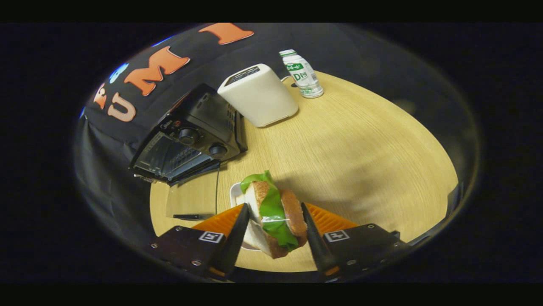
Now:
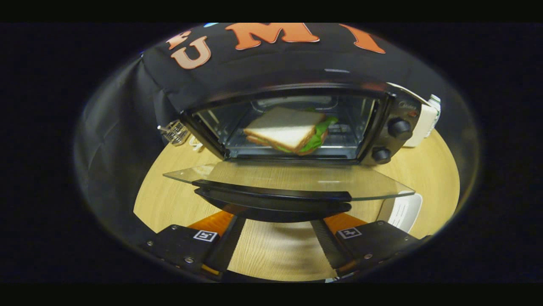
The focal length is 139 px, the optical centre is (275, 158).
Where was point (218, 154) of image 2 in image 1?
[165, 182]
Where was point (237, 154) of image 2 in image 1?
[172, 178]
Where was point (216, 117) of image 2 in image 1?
[145, 162]
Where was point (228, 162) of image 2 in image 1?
[170, 184]
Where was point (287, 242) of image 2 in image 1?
hidden
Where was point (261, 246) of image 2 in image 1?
hidden
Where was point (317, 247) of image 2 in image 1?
hidden
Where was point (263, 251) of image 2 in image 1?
hidden
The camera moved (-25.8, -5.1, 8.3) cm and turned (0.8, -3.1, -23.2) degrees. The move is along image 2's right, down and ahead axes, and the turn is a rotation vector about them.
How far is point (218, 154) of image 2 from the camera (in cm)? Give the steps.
In image 1: (165, 182)
Lens distortion: too large to triangulate
Depth by eye ≈ 31.0 cm
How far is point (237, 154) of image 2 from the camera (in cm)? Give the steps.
In image 1: (172, 178)
Lens distortion: too large to triangulate
Depth by eye ≈ 32.0 cm
